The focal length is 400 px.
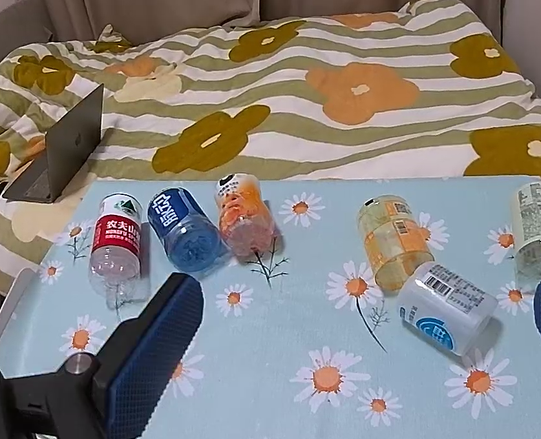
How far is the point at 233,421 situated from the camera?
1.094 ft

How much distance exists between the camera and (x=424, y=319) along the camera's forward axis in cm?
31.2

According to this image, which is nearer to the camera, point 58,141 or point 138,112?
point 58,141

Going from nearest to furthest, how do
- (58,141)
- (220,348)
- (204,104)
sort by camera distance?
(220,348), (58,141), (204,104)

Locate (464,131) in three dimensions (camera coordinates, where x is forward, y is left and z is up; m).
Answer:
(0.666, -0.360, 0.162)

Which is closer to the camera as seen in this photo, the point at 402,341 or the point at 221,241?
the point at 402,341

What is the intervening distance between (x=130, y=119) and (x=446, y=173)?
0.919m

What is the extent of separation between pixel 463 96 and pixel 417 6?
626mm

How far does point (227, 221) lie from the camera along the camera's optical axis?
0.430 m

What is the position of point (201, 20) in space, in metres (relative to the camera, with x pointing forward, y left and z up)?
(1.527, 0.331, 0.819)

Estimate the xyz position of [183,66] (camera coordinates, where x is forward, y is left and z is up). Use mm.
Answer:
(1286, 322, 512)

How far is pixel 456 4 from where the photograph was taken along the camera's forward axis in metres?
1.142

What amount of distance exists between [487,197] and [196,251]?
13.98 inches

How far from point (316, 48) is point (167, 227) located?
890mm

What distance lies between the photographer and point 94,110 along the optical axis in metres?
1.027

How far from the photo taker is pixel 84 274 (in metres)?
0.495

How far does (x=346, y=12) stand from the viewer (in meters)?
1.469

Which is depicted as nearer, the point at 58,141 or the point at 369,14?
the point at 58,141

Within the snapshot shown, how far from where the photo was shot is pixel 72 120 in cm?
91.4

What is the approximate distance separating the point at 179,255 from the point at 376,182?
0.857 ft

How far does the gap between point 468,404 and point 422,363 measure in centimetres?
5.9

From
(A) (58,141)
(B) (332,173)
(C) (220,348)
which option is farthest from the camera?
(A) (58,141)

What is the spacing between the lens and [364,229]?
0.394 meters
